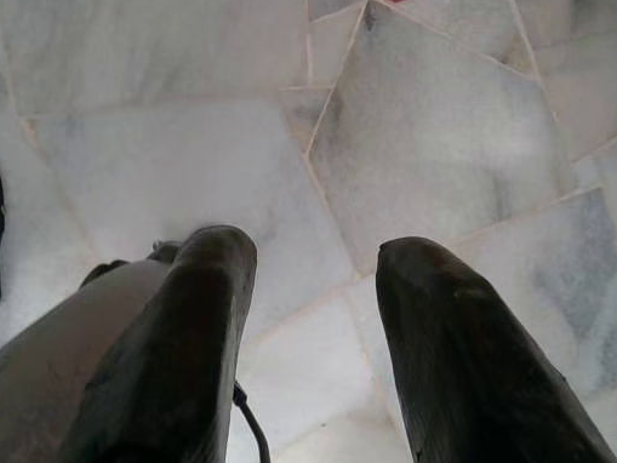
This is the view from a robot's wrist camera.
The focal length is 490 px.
What's the distance from my viewpoint to the surface at x=587, y=358? Round it.
Answer: About 0.67 metres.
Distance from the surface at x=587, y=358 to the surface at x=141, y=235? Round it.
Answer: About 0.60 metres.
Quick check: how far is the surface at x=306, y=364 from the surface at x=590, y=326? Round it.
Answer: About 0.38 metres.
Is the surface at x=590, y=326 more remote from the camera than the surface at x=26, y=43?
Answer: Yes.
Quick one: depth of the surface at x=276, y=182? Round it.
Answer: About 0.61 metres.
the depth at the surface at x=141, y=235? Round it.
Answer: About 0.60 metres.
From this vantage point, how far off is the surface at x=196, y=101? Round it.
Answer: About 0.58 metres.
